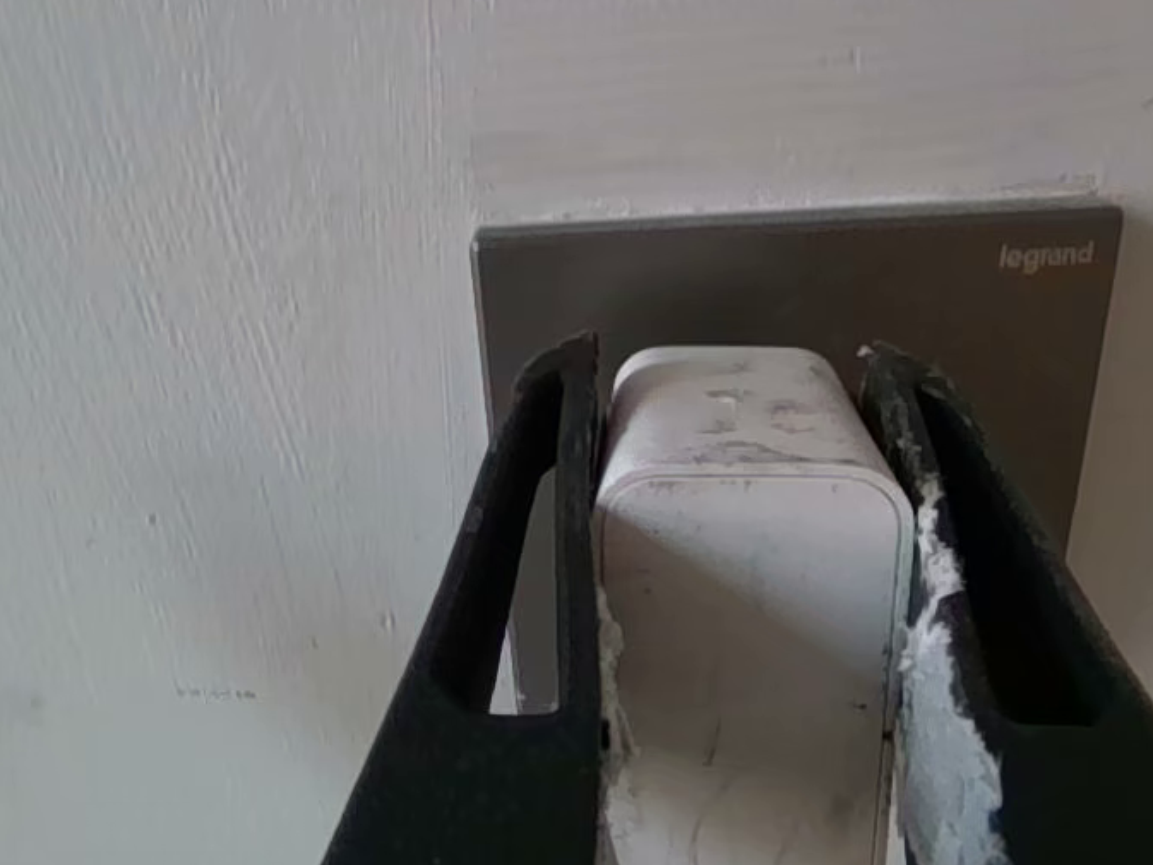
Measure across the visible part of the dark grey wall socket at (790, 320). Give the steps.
Physical size: about 8.7 cm
Edges: (474, 266), (1097, 373)
Size in pixels = sqrt((1097 - 474)^2 + (373 - 266)^2) = 632 px
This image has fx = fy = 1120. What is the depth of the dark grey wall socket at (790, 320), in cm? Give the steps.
Distance from the camera = focal length * physical size / size in pixels = 1120 * 8.7 / 632 = 15.4 cm
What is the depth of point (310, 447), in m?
0.16
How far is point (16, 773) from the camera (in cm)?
18.6
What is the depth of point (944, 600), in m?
0.09
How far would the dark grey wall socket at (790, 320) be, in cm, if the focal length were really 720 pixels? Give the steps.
Distance from the camera = focal length * physical size / size in pixels = 720 * 8.7 / 632 = 9.9 cm
